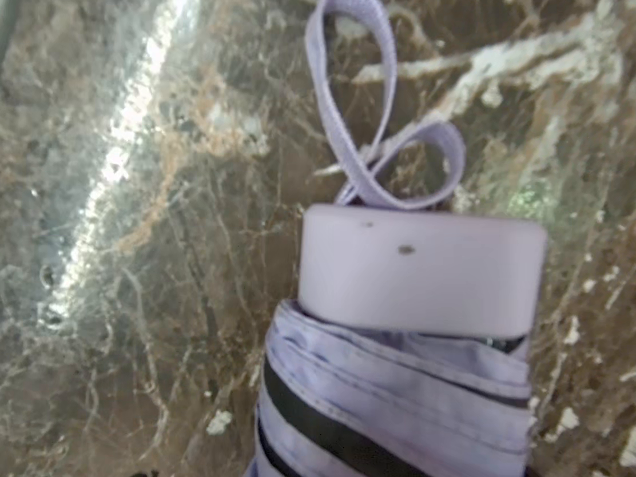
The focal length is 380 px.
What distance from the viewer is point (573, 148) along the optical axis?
4.24 inches

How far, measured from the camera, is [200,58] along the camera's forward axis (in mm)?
93

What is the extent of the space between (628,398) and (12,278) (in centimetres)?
18.9

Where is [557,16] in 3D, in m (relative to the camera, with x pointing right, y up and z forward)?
(0.059, 0.050, 0.101)

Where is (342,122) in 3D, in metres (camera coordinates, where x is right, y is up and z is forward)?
(0.006, 0.026, 0.098)

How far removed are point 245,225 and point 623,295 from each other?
116 millimetres

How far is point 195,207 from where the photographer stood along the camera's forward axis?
0.10 metres

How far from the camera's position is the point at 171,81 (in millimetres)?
93

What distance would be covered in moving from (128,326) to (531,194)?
0.378ft

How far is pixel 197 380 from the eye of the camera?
10.7 centimetres

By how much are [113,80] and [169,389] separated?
2.98 inches

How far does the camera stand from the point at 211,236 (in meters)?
0.10

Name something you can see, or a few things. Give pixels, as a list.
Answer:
- lilac umbrella (398,468)

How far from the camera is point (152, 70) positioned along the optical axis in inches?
3.63

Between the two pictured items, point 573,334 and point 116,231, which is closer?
point 116,231

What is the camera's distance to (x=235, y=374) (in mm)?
108
